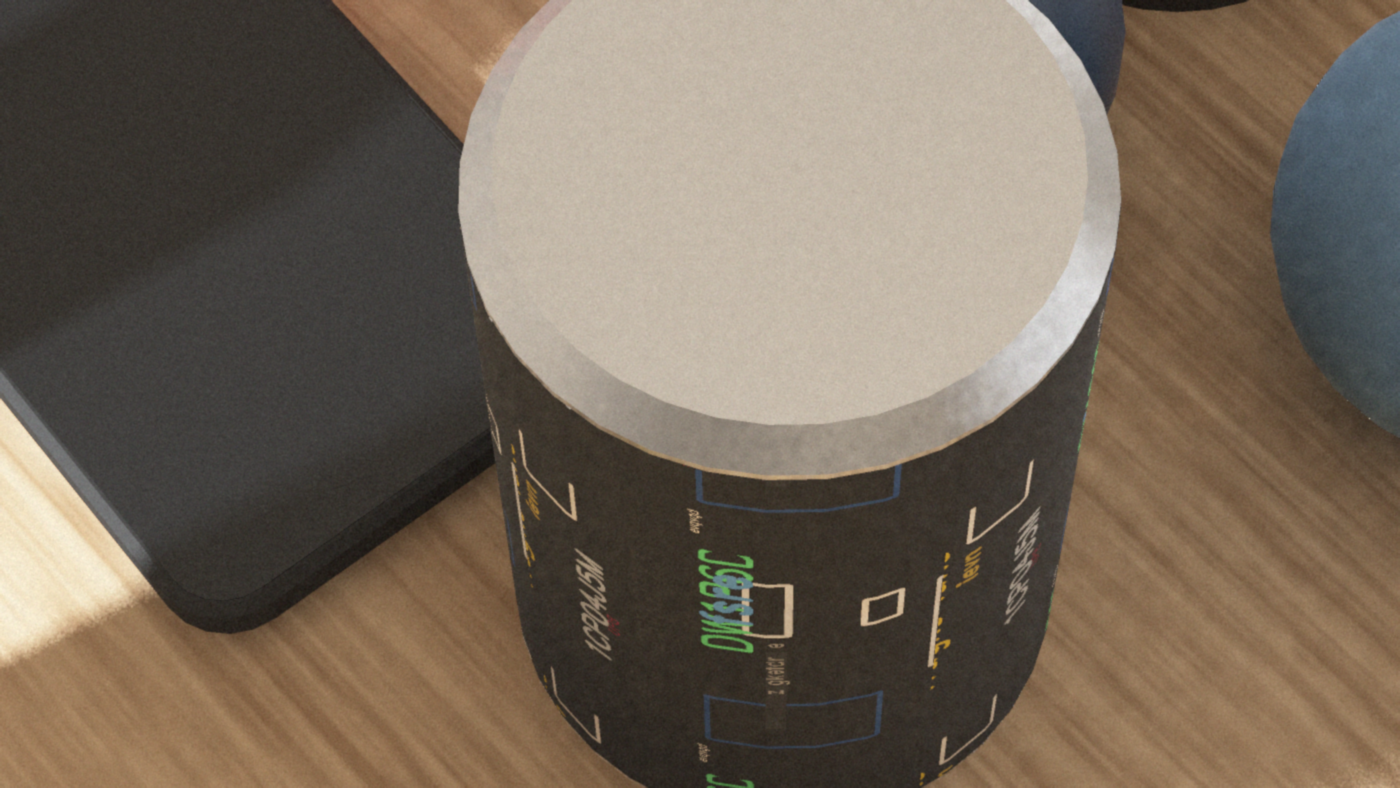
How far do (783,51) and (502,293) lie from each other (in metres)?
0.04

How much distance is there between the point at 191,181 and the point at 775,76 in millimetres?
142

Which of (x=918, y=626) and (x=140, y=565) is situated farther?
(x=140, y=565)

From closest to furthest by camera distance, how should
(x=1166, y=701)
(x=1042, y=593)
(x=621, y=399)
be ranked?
(x=621, y=399) → (x=1042, y=593) → (x=1166, y=701)

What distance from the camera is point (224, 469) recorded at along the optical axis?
1.538ft

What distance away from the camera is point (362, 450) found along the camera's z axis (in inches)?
18.49

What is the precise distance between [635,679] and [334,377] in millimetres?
82

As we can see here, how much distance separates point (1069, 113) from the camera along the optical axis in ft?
1.23

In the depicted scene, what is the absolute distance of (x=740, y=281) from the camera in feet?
1.19

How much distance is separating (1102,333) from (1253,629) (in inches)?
1.99

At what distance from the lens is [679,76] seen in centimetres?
37.7

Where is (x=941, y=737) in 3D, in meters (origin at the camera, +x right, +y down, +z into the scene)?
(0.031, 0.045, 0.436)

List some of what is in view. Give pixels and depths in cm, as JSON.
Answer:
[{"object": "can", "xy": [787, 370], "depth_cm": 35.9}]

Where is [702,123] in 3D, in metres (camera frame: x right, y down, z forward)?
(0.000, -0.030, 0.374)

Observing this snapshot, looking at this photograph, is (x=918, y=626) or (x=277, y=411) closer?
(x=918, y=626)

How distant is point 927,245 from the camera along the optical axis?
36.6 centimetres

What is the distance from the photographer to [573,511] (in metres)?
0.39

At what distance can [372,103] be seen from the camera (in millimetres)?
497
